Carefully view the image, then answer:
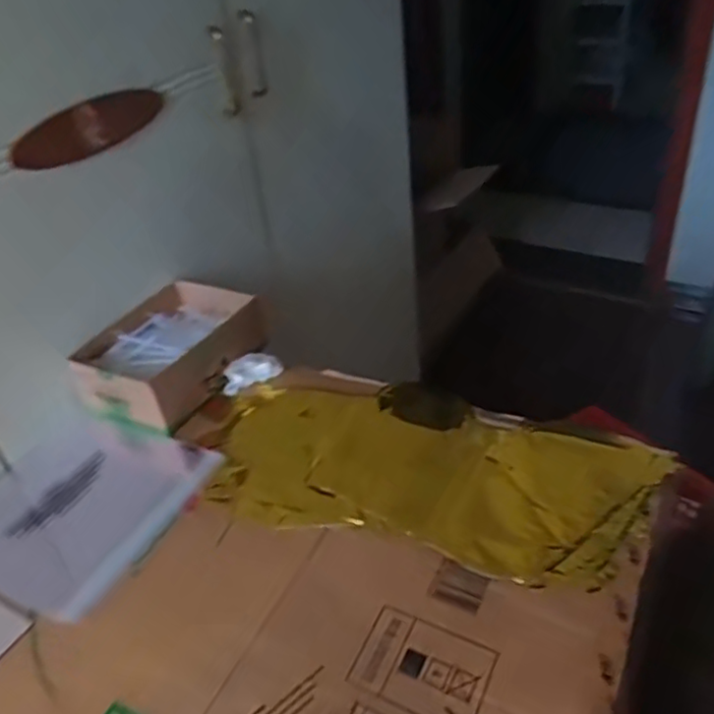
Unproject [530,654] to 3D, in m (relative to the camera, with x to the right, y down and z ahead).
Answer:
(0.124, 0.213, 0.479)

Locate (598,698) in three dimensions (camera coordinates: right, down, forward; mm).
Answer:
(164, 232, 454)

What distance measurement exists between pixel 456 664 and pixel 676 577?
1.436 feet

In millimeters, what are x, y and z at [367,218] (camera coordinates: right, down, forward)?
(20, -263, 1274)

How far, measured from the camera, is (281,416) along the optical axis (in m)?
0.708

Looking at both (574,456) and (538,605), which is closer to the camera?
(538,605)

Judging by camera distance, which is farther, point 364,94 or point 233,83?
point 364,94

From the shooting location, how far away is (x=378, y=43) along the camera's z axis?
1.255m

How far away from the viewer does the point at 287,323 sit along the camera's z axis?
1276 mm

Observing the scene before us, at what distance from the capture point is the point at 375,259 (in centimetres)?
126.9

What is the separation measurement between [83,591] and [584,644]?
1.846ft

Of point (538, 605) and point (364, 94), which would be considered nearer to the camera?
point (538, 605)

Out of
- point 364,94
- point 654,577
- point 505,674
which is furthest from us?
point 364,94

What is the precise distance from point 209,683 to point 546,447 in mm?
363

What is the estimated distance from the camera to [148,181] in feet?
3.221

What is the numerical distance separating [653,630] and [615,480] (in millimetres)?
249

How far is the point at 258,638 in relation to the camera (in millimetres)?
502

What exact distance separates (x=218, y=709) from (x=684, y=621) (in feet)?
1.808

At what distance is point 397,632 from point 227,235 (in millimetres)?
689

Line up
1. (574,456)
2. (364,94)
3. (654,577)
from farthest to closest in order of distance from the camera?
(364,94)
(654,577)
(574,456)

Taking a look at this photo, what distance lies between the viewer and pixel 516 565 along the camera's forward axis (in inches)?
21.12

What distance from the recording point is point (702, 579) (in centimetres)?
78.7

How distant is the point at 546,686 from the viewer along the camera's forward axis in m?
0.462
